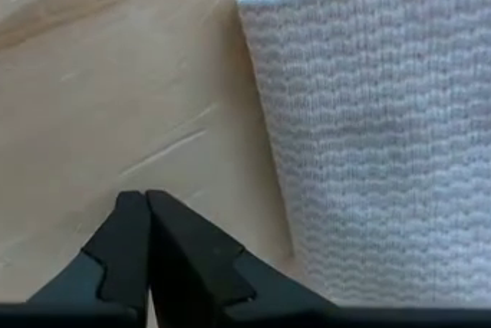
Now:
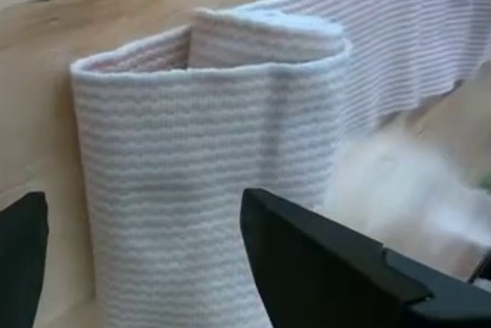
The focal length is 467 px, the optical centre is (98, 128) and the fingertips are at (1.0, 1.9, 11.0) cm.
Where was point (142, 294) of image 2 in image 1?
[351, 259]
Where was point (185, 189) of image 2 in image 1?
[402, 128]
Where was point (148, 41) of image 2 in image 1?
out of view
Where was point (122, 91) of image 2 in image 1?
[300, 11]
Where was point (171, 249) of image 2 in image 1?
[388, 205]
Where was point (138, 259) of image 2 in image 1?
[342, 217]
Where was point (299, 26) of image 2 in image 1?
out of view
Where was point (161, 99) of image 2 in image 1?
[356, 14]
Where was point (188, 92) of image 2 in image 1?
out of view
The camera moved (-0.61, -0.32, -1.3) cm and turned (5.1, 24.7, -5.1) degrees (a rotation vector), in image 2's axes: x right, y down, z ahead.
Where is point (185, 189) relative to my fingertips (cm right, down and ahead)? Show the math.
Match in image 1: (402, 128)
Lens distortion: small, but the parallax is too slight for a reliable depth
Depth: about 12.5 cm
Right of the camera = (x - centre x) * depth / focal length = (185 - 98) * 12.5 / 467 = 2.3 cm
Down from the camera = (y - centre y) * depth / focal length = (189 - 128) * 12.5 / 467 = 1.6 cm
From the fingertips = (right, down, depth) - fingertips = (2.3, 1.6, 12.5) - (1.0, 1.9, 11.0) = (1.3, -0.3, 1.5) cm
Would closing now pinch that exact spot? no
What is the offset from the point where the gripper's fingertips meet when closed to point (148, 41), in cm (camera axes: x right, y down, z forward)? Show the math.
Match in image 1: out of view, so can't triangulate
Depth: about 13.1 cm
Right of the camera = (x - centre x) * depth / focal length = (148 - 98) * 13.1 / 467 = 1.4 cm
Down from the camera = (y - centre y) * depth / focal length = (41 - 128) * 13.1 / 467 = -2.4 cm
From the fingertips = (right, down, depth) - fingertips = (1.4, -2.4, 13.1) - (1.0, 1.9, 11.0) = (0.4, -4.3, 2.1) cm
Would closing now pinch that exact spot? no
